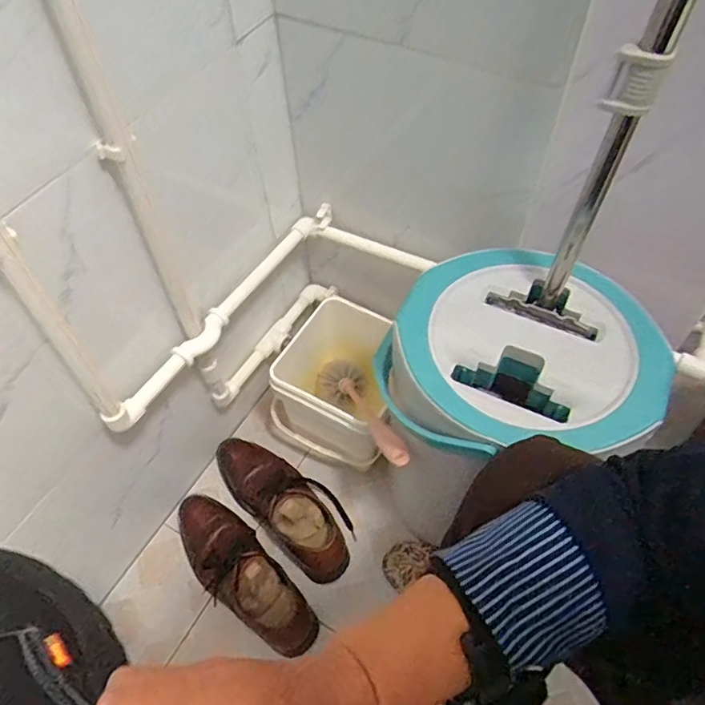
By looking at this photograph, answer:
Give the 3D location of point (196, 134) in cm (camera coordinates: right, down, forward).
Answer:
(-20.5, -28.6, 72.9)

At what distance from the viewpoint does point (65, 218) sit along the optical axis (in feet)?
1.68

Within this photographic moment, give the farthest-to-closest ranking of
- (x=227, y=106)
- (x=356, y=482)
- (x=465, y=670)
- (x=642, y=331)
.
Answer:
1. (x=356, y=482)
2. (x=227, y=106)
3. (x=642, y=331)
4. (x=465, y=670)

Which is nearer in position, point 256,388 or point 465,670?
point 465,670

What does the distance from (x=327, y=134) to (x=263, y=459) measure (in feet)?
1.62

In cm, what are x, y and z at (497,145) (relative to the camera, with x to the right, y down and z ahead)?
(17.0, -24.2, 65.0)

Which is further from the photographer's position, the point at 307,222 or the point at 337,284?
the point at 337,284

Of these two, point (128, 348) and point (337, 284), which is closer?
point (128, 348)

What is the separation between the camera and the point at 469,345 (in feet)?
1.95

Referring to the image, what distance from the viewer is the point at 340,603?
82.0 cm

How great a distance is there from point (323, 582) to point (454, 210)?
58.0cm

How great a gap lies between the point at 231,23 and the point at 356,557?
0.73 meters

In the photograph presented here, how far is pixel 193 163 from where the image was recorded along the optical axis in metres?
0.77

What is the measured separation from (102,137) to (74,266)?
12.5 centimetres

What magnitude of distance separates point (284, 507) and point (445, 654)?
20.85 inches

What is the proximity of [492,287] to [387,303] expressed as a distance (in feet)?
1.17

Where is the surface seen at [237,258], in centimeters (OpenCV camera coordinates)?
(-18.8, -15.4, 91.0)

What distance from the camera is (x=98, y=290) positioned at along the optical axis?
22.59 inches

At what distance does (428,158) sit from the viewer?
73.0 cm

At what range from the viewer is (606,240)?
79.7 centimetres

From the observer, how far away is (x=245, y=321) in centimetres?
86.1

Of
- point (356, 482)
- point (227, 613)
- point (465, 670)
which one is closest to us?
point (465, 670)

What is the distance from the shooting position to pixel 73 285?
0.55 meters
